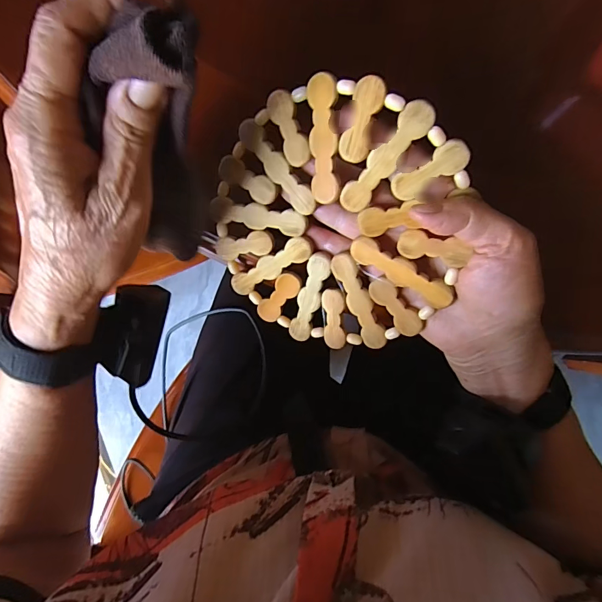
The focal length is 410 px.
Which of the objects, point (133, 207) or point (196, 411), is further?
point (196, 411)

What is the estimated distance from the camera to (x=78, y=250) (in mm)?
196

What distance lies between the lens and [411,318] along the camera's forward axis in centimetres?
25.1

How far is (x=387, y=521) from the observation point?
0.239 meters

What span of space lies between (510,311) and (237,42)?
270 mm

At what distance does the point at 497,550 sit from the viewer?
0.735 feet

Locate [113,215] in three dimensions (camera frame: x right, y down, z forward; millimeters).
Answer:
(-88, -41, 192)

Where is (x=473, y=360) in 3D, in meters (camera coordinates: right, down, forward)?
(0.108, 0.037, 0.255)

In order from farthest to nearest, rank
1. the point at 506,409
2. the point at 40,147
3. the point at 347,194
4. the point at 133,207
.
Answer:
1. the point at 506,409
2. the point at 347,194
3. the point at 133,207
4. the point at 40,147

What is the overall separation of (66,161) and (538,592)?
30.1 centimetres

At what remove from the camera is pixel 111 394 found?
99.7 centimetres

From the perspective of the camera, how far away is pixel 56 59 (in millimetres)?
162

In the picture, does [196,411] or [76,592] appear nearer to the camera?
[76,592]

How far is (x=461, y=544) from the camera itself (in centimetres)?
22.5

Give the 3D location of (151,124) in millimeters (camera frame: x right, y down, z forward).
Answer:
(-67, -79, 183)

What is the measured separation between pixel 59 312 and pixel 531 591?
0.278m

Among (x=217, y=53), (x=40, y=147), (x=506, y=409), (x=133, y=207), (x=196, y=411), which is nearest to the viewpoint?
(x=40, y=147)

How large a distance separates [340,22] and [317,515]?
1.157ft

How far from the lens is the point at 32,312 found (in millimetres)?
216

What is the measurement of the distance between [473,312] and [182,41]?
0.193 m

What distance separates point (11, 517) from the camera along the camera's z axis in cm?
26.4

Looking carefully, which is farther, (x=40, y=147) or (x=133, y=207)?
(x=133, y=207)

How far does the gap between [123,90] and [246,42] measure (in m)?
0.172
